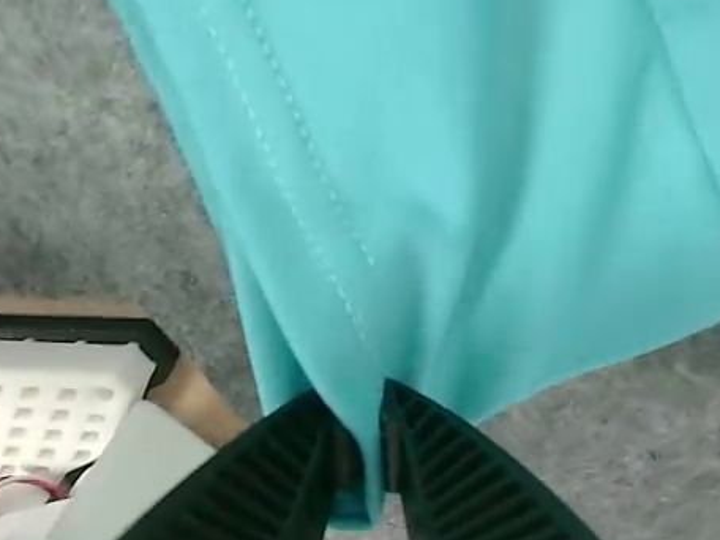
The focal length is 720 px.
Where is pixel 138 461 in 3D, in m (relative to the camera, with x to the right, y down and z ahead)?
(-0.061, 0.053, 0.202)

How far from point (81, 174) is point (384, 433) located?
110 mm

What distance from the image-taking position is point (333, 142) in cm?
15.1

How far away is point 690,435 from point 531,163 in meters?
0.103

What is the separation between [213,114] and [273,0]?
0.026 m

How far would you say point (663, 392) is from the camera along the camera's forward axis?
19.5 cm

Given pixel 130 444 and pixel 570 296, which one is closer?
pixel 570 296

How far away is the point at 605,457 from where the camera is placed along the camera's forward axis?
21.0 centimetres

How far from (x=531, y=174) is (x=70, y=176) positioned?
0.378 ft

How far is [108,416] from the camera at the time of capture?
0.208 meters

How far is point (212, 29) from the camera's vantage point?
0.476 feet

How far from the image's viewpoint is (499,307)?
0.536ft

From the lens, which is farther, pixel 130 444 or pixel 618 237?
pixel 130 444

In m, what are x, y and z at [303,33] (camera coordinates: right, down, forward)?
(-0.011, -0.047, 0.145)

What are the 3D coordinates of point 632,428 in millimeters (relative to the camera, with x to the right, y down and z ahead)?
(78, 46, 203)

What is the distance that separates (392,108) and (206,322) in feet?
0.294

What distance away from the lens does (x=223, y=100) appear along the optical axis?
149 mm

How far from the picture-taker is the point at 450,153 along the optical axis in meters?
0.150

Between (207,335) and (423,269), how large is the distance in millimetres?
79

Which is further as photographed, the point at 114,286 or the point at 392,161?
the point at 114,286

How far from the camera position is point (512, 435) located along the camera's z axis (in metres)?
0.210
